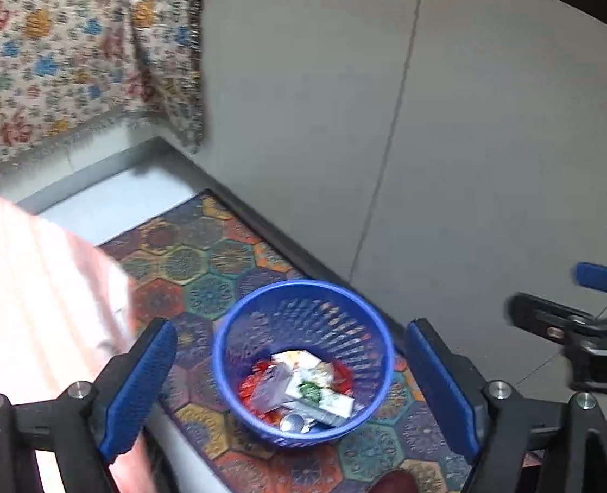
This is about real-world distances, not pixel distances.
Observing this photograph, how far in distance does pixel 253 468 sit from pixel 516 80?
69.9 centimetres

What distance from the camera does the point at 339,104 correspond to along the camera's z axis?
46.5cm

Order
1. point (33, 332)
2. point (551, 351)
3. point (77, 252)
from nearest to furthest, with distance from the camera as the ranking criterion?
point (33, 332), point (77, 252), point (551, 351)

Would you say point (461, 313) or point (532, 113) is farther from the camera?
point (461, 313)

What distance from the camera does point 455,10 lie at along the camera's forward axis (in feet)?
0.90

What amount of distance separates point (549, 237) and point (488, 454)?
0.39 meters

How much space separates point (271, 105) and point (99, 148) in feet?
2.19

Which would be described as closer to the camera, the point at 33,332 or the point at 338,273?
the point at 33,332

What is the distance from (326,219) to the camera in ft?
2.08

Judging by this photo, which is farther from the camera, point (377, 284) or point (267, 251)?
point (267, 251)

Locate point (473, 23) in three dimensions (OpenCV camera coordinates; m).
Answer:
(0.192, -0.240, 0.269)

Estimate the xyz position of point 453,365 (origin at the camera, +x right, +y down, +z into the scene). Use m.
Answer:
(0.042, 0.033, 0.082)

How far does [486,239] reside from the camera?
0.40 metres

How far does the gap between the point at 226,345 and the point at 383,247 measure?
302mm

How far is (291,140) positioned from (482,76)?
367 millimetres

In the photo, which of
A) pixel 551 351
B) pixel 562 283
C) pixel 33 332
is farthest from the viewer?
pixel 551 351

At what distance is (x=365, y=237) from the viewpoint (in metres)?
0.58

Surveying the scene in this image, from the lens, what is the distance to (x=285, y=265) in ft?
2.74

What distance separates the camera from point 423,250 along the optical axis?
49.6 cm

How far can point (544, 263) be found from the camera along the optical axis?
1.146 feet

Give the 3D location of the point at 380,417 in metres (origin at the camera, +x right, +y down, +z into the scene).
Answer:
(0.155, 0.340, 0.586)

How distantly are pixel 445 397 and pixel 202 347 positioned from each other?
25.59 inches

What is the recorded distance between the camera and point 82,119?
762mm
